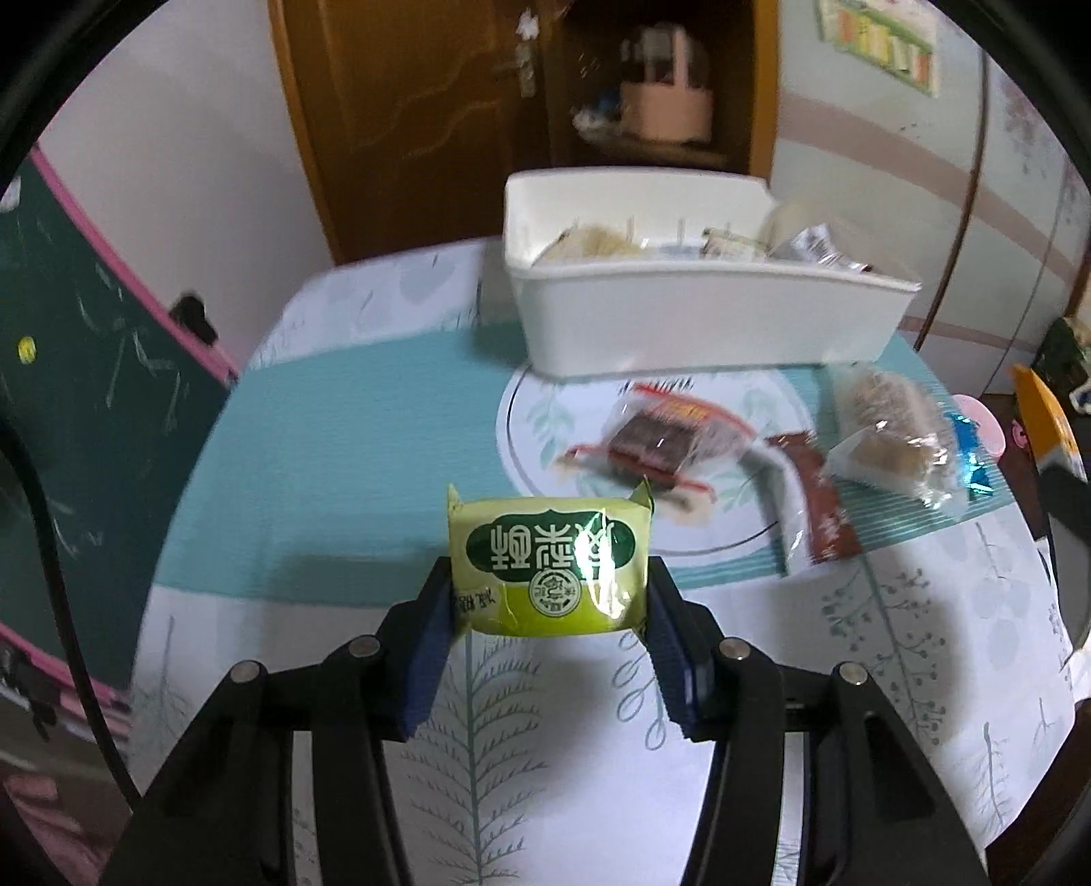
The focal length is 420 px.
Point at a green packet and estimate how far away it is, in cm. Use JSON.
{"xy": [549, 566], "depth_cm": 9.9}
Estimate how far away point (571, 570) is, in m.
0.10
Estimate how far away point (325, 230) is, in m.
1.23
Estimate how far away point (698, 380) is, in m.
0.26
